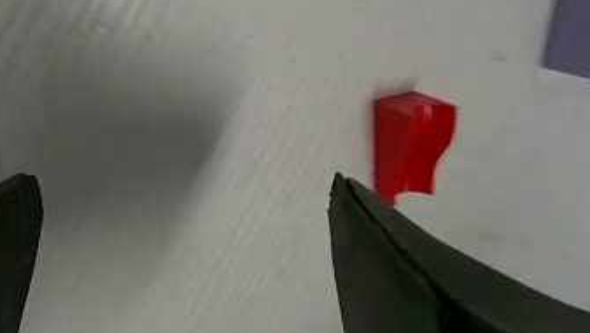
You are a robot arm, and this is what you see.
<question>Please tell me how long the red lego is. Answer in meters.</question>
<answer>0.031 meters.</answer>
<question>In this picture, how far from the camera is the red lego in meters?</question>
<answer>0.196 meters.</answer>
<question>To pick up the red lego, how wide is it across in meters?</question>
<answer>0.021 meters.</answer>
